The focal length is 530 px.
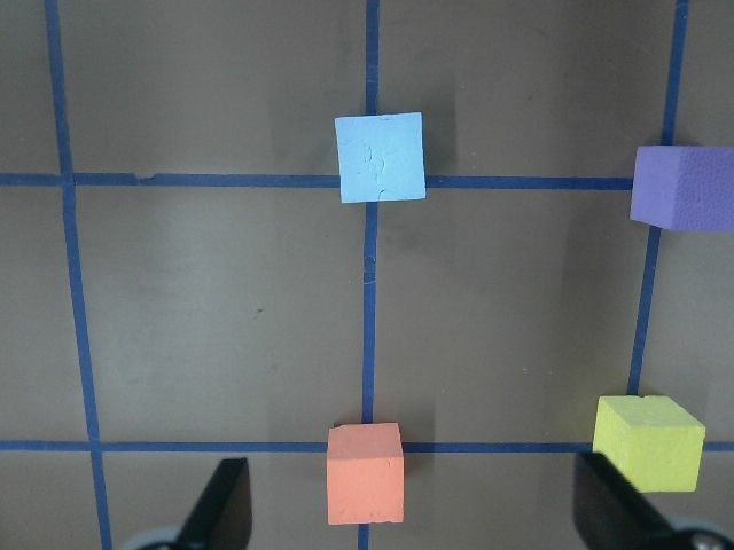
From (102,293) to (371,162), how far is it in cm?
25.8

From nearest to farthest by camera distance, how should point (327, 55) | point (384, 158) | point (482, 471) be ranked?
point (384, 158) < point (327, 55) < point (482, 471)

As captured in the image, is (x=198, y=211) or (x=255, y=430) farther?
(x=255, y=430)

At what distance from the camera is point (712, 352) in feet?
1.541

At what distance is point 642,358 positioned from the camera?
0.470 m

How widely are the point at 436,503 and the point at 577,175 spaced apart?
1.051ft

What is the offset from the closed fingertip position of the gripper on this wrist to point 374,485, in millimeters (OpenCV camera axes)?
(-8, 111, 267)

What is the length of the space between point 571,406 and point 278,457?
0.270 meters

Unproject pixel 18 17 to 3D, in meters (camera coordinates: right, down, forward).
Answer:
(-0.266, -0.196, 0.401)

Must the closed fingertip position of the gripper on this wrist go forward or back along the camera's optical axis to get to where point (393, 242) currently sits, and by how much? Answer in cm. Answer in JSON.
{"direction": "forward", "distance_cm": 28.4}

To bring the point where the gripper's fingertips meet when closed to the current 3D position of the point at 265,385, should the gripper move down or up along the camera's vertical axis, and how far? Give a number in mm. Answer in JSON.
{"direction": "down", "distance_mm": 40}

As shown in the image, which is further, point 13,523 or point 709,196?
point 13,523

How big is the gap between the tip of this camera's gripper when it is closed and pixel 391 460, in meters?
0.278

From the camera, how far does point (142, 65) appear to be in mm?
410

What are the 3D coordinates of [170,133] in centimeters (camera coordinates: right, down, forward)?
(-15.7, -11.2, 42.1)

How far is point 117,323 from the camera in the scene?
1.496 ft

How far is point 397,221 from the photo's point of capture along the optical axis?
440 mm

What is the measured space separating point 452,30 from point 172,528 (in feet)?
1.651

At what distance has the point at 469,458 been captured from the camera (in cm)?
49.0

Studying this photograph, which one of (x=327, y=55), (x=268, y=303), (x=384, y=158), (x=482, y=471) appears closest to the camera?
(x=384, y=158)

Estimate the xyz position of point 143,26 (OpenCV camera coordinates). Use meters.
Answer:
(-0.171, -0.189, 0.404)

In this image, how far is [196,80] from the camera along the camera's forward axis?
41.3 cm

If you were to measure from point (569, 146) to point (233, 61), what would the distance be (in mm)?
273

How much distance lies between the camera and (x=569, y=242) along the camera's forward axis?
446 mm

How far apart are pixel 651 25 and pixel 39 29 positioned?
0.469 meters

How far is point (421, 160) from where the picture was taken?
0.371 m

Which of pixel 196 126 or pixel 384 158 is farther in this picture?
pixel 196 126
